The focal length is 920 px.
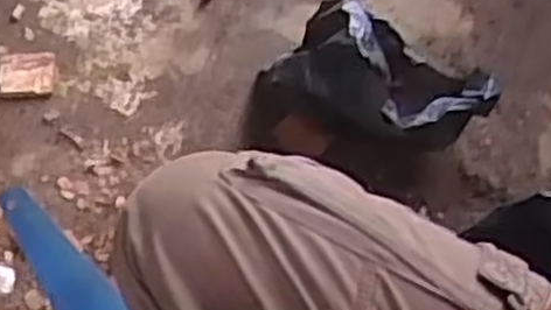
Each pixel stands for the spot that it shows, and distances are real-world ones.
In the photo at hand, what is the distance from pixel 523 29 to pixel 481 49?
0.063 metres

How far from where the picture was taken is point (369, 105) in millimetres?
971

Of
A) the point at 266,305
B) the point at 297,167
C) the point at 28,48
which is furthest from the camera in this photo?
the point at 28,48

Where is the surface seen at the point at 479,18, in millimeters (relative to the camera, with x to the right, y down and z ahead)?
(254, -171, 1143)

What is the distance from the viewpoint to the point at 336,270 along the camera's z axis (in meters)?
0.516

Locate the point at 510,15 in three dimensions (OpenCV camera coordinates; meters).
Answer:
(0.294, -0.174, 1.145)

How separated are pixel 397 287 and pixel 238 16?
0.653 m

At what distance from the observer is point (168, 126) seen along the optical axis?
39.92 inches

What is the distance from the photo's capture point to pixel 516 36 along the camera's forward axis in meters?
1.129

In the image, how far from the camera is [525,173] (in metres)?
1.022

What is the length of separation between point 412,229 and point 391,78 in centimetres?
47.1

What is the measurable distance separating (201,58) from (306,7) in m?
0.146

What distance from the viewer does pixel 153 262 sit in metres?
0.523

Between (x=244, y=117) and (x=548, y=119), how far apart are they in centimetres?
34.8

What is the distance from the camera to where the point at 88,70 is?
103.4 cm

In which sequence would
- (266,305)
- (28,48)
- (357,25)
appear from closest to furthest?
(266,305), (357,25), (28,48)

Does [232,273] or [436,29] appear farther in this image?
[436,29]

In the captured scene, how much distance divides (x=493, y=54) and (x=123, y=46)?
443 mm

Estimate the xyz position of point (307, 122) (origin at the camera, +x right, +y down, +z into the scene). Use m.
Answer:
(0.035, -0.035, 0.993)

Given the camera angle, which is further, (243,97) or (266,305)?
(243,97)

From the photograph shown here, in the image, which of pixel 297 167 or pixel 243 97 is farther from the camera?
pixel 243 97

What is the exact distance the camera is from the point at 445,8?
1146 mm

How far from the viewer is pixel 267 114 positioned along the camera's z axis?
1.012 m
